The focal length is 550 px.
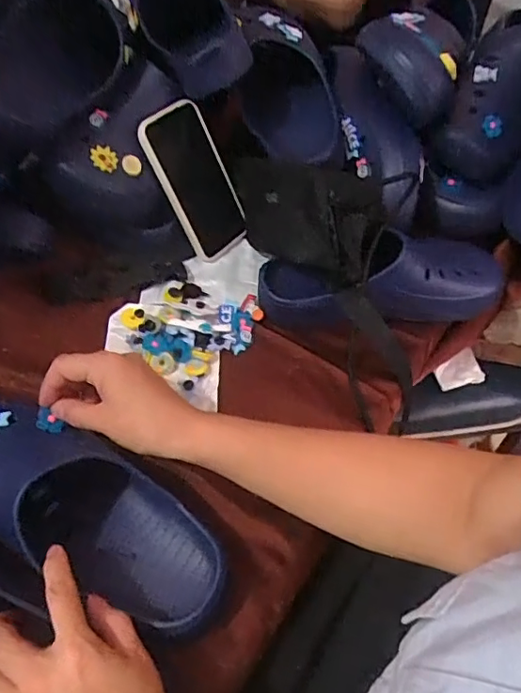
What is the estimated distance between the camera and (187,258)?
0.65 m

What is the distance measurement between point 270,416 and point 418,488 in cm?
18.0

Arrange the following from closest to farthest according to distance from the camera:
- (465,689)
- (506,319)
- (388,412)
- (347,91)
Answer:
(465,689), (388,412), (347,91), (506,319)

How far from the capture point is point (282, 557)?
45.5 cm

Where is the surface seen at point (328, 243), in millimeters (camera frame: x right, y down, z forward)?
(70, -106, 568)

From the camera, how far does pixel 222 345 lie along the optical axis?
575 mm

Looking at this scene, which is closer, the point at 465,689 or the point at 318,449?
the point at 465,689

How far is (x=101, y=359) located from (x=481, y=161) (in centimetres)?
49.9

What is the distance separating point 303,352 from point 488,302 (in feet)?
0.70

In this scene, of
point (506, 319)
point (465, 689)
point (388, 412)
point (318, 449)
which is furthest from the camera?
point (506, 319)

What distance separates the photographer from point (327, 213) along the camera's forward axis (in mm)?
567

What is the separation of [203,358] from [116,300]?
12.4 centimetres

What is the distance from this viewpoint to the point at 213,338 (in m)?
0.58

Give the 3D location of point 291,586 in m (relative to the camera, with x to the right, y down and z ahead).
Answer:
(0.025, 0.194, 0.447)

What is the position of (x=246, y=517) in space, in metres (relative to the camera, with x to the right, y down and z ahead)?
(-0.012, 0.147, 0.473)

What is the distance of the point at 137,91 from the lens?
58.6cm

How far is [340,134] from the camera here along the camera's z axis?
645mm

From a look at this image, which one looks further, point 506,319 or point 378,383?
point 506,319

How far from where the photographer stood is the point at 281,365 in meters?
0.57

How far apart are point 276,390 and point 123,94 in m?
0.35

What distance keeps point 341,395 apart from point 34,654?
13.18 inches

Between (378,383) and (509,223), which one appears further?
(509,223)

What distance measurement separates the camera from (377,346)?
576 mm
